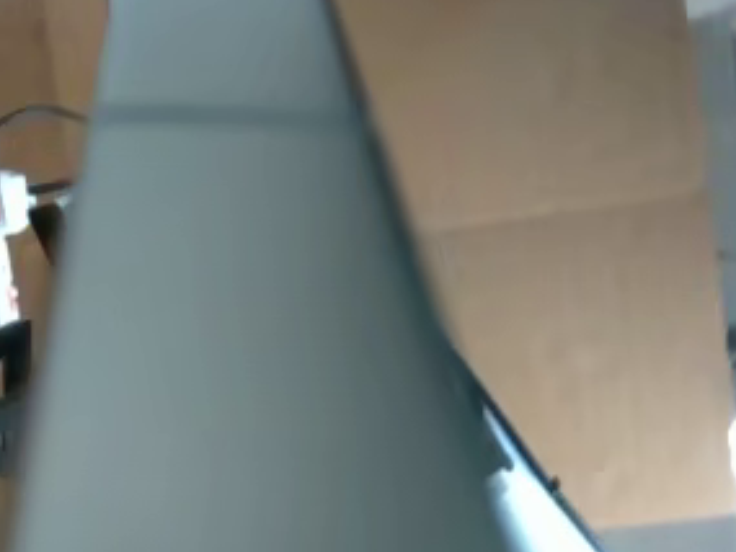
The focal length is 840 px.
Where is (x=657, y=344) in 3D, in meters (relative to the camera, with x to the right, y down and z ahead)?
(0.353, 0.084, 1.154)

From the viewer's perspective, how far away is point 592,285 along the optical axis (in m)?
1.132

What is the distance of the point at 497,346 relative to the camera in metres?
1.134

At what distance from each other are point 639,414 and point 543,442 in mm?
124

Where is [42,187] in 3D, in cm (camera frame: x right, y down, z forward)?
(-34.3, -9.3, 83.8)

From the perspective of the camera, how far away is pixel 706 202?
112.4 cm

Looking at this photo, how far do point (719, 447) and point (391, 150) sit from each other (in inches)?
22.25

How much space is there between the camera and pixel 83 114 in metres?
1.038

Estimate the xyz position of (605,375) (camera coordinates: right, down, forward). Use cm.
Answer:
(29.1, 12.5, 115.4)

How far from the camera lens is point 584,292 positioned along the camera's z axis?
1.133 metres

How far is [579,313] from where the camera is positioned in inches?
44.78

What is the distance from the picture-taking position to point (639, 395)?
1.163 metres

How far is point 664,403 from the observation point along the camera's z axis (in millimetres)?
1168

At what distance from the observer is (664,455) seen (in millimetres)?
1179
